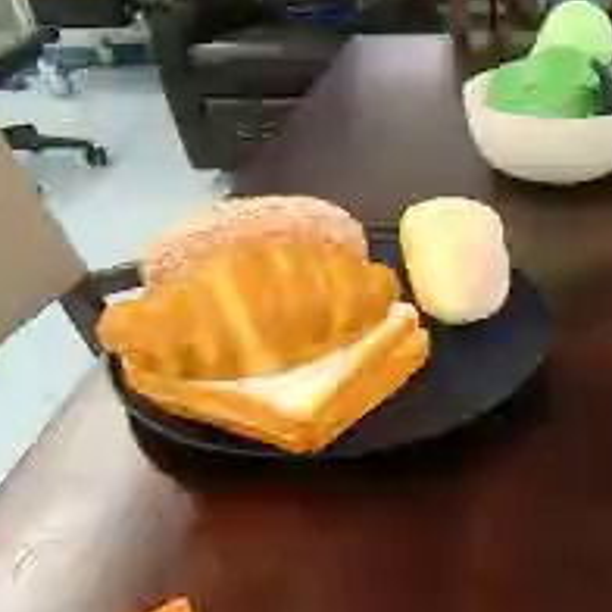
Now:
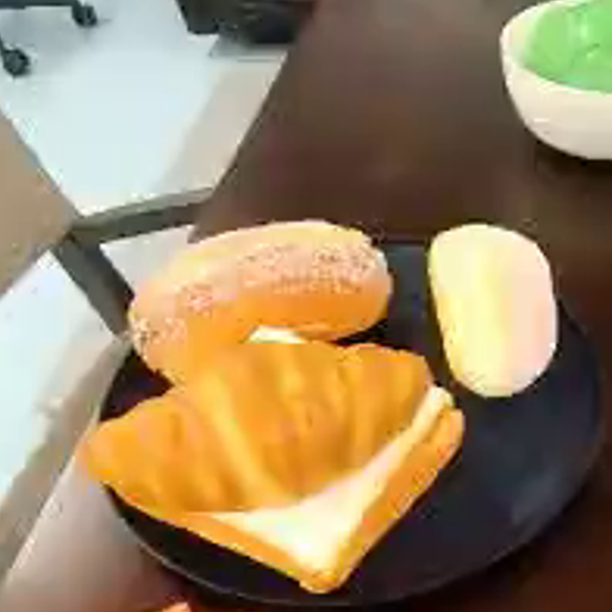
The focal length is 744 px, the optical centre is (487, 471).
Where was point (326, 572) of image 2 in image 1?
[307, 426]
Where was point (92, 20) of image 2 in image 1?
[103, 160]
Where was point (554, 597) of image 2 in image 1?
[508, 464]
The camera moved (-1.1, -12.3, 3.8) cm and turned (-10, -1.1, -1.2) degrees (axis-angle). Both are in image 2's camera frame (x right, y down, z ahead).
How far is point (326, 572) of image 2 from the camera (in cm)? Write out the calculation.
Match in image 1: (307, 426)
Lens distortion: small
Without the rotation = (307, 426) rotated by (10, 1.1, 1.2) degrees = (320, 290)
Disparity in y = 290 − 572 = -282 px
Pixels from centre = 290 − 471 = -181 px
Depth = (focal length × move down − pixels from centre × move ahead) / disparity = (744 × (-12.3) − (-181) × 3.8) / (-282) = (-9151.2 − (-687.8)) / (-282) = -8463.4 / (-282) = 30.0 cm
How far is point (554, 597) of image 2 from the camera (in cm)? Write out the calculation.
Match in image 1: (508, 464)
Lens distortion: small
Without the rotation = (508, 464) rotated by (10, 1.1, 1.2) degrees = (524, 333)
Disparity in y = 333 − 597 = -264 px
Pixels from centre = 333 − 471 = -138 px
Depth = (focal length × move down − pixels from centre × move ahead) / disparity = (744 × (-12.3) − (-138) × 3.8) / (-264) = (-9151.2 − (-524.4)) / (-264) = -8626.8 / (-264) = 32.7 cm
